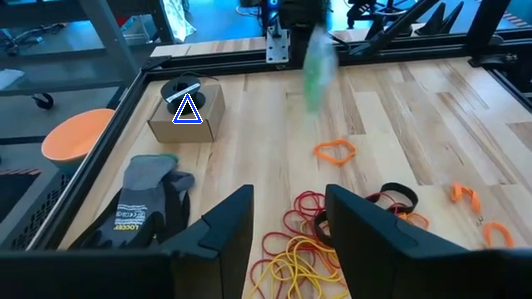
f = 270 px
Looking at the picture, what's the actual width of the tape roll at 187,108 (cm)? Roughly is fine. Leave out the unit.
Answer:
6
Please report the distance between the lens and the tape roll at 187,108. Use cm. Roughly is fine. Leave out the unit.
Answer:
45
